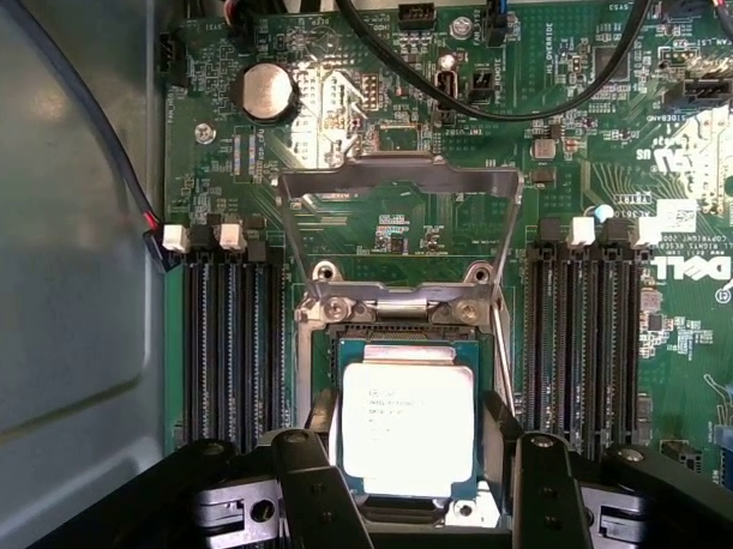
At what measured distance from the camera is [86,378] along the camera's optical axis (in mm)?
143

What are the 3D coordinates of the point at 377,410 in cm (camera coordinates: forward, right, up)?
(14.6, 0.3, -4.2)

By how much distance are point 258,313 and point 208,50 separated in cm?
10.1

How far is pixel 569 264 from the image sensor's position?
0.16 metres

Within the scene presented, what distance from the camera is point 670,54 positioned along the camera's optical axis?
0.16 meters

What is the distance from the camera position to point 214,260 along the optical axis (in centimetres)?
16.6

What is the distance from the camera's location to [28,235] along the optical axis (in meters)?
0.12

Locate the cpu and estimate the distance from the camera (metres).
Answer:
(408, 422), 0.144 metres

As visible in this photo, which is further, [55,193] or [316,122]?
[316,122]

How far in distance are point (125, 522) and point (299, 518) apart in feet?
0.09

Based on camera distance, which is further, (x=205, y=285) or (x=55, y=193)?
(x=205, y=285)

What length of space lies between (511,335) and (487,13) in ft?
0.36

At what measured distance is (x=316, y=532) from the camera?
0.07 meters

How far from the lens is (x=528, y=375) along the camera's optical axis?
0.16 meters

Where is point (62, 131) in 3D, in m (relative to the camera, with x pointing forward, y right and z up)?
(0.132, -0.085, 0.040)

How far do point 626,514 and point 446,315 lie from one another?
0.08 m

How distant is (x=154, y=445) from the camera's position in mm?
179

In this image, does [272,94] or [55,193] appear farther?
[272,94]
